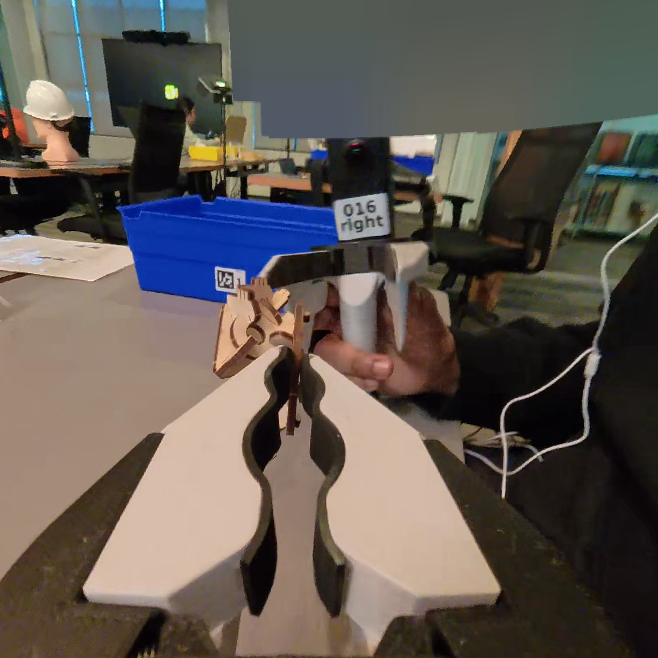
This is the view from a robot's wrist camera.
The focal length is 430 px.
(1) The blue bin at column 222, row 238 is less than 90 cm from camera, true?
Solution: yes
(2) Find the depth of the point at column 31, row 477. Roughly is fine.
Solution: Roughly 24 cm from the viewpoint.
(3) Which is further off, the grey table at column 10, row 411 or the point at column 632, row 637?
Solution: My answer is the grey table at column 10, row 411.
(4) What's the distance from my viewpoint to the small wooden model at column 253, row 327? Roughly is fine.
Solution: Around 16 cm.
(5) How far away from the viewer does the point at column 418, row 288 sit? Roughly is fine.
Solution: That's 29 cm.
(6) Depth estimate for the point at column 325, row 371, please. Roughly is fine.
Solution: It's about 12 cm away.
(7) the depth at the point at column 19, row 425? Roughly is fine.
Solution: Close to 29 cm.
